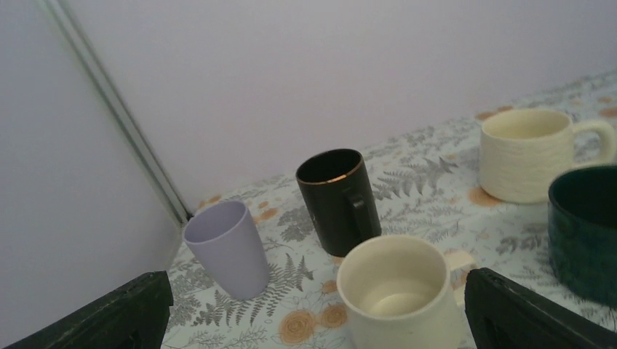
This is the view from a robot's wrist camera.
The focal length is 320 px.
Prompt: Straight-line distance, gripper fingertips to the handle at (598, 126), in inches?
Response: 16.3 inches

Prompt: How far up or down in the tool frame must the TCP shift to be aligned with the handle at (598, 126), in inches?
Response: 1.1 inches down

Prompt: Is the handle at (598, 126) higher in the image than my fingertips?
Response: yes

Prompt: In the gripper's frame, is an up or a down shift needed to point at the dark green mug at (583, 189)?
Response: down

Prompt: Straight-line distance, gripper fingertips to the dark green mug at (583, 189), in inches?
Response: 12.0 inches

